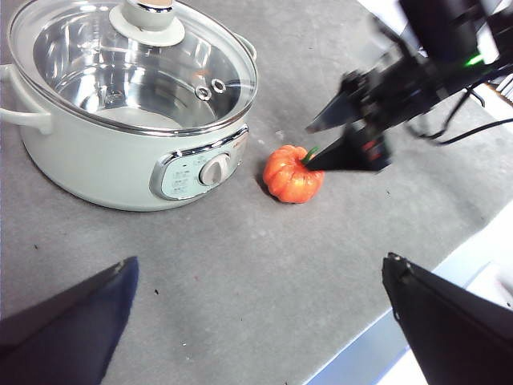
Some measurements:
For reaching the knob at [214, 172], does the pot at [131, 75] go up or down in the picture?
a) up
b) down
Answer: b)
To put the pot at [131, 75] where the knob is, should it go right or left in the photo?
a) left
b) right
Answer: b)
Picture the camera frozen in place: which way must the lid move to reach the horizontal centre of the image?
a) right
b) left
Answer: a)
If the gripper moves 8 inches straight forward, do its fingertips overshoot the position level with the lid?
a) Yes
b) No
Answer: b)
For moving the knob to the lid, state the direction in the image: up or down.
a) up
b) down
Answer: a)
